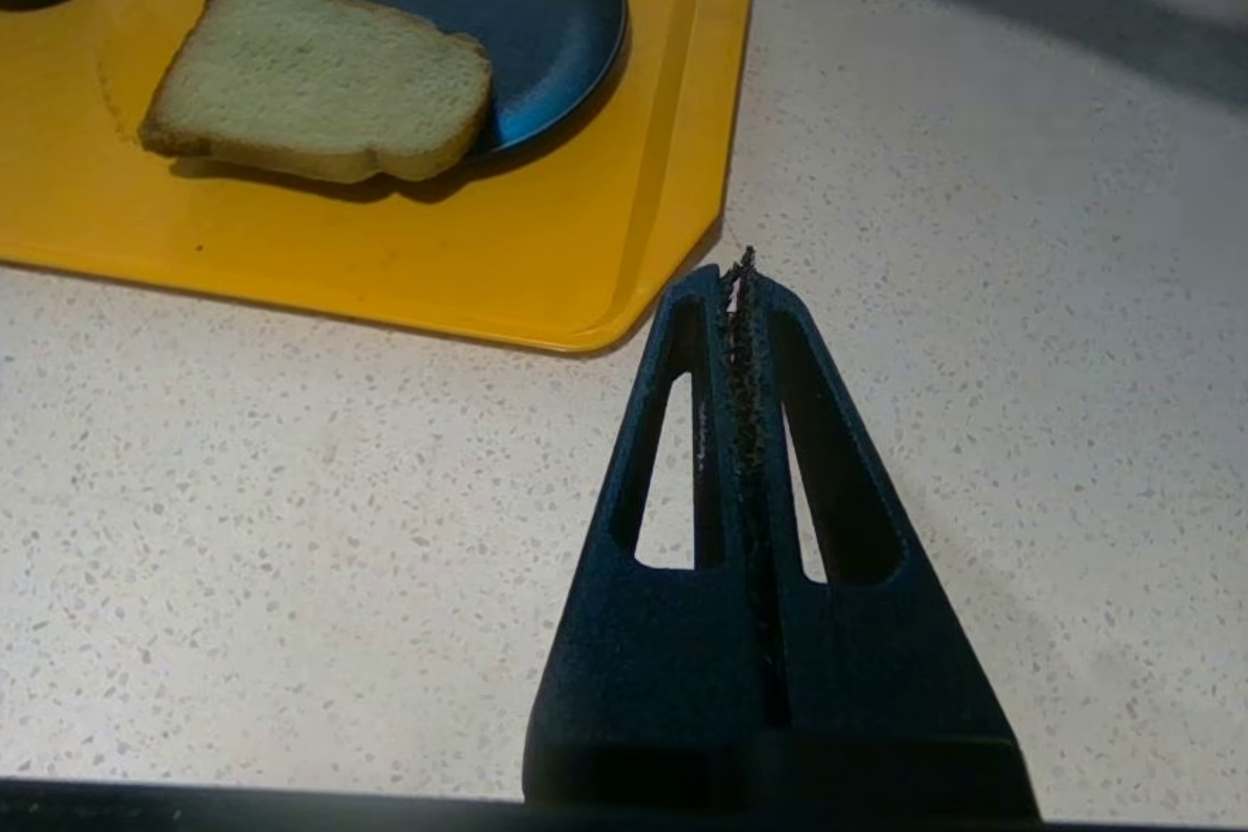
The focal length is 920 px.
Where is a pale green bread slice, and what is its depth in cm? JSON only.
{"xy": [318, 85], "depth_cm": 39.6}
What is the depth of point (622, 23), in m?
0.44
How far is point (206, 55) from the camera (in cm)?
40.0
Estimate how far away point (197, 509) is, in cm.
34.0
